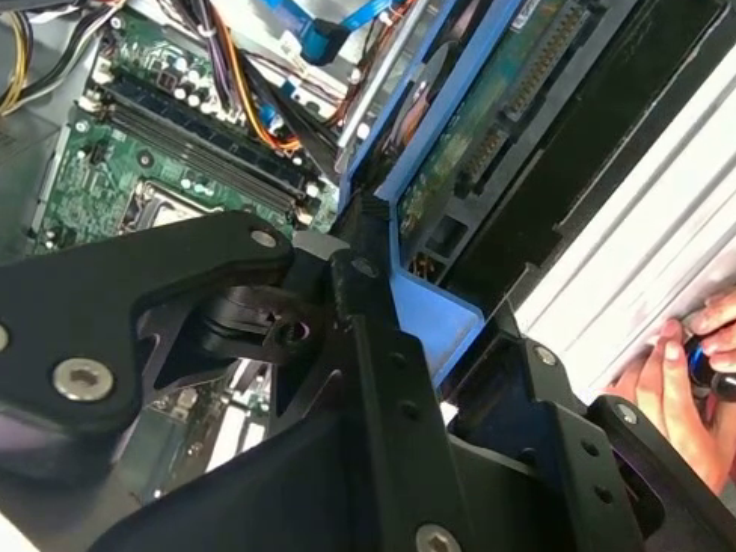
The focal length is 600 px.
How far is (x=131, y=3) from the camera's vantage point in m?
0.367

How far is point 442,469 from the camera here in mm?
76

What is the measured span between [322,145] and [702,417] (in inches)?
15.14

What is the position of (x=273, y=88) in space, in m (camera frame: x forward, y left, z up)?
(0.337, 0.053, 0.105)

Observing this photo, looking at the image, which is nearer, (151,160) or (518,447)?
(518,447)

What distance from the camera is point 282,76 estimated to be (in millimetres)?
340

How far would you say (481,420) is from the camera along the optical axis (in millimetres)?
126

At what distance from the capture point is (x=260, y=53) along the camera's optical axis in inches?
13.43

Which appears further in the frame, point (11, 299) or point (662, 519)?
point (662, 519)

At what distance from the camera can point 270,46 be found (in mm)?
339

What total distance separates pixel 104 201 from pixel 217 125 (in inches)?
4.17

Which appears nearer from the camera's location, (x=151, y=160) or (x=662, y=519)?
(x=662, y=519)

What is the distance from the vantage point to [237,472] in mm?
73

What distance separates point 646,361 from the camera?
482mm

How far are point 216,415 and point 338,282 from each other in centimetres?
41.5

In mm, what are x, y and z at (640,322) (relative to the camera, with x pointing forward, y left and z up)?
(479, -221, -38)

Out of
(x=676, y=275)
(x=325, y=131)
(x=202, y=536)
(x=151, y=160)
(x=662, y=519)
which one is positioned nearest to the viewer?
(x=202, y=536)

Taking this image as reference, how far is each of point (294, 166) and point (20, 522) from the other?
35.0 cm

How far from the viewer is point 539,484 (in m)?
0.092

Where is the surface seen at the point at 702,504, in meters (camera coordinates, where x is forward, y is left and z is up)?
(0.099, -0.057, -0.039)

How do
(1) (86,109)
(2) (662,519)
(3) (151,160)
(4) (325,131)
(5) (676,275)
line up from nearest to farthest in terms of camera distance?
(2) (662,519) → (4) (325,131) → (1) (86,109) → (3) (151,160) → (5) (676,275)

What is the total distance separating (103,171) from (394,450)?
1.302 ft
